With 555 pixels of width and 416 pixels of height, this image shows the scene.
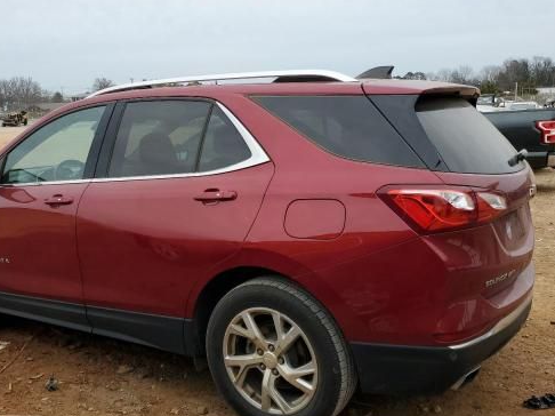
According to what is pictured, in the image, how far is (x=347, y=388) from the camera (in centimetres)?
312

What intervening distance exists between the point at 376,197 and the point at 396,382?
0.84 meters

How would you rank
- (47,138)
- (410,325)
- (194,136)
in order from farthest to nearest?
1. (47,138)
2. (194,136)
3. (410,325)

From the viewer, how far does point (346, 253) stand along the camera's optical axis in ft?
9.80

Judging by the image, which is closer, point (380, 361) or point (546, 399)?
point (380, 361)

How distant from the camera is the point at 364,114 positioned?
3.21 meters

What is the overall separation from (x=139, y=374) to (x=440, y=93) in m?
2.41

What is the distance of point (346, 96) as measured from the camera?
10.8 ft

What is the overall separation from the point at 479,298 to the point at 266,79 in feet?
5.21

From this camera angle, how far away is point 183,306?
3529 millimetres

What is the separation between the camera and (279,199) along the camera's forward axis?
3.18 metres

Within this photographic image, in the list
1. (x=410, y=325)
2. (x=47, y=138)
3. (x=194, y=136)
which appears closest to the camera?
(x=410, y=325)

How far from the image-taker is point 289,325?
3.21 m

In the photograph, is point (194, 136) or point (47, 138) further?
point (47, 138)

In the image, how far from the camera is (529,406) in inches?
145

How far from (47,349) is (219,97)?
2.22 meters

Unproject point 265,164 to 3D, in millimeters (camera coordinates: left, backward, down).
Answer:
(59, -3313, -215)

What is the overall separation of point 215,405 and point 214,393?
148 millimetres

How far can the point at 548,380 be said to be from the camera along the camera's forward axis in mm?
4025

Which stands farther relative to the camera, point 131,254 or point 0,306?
point 0,306

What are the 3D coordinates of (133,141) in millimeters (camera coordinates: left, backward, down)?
(841, -3900, -389)

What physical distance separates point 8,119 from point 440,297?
68.0 meters

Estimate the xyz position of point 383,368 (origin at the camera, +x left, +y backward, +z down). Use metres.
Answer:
(-0.47, -3.04, 0.72)
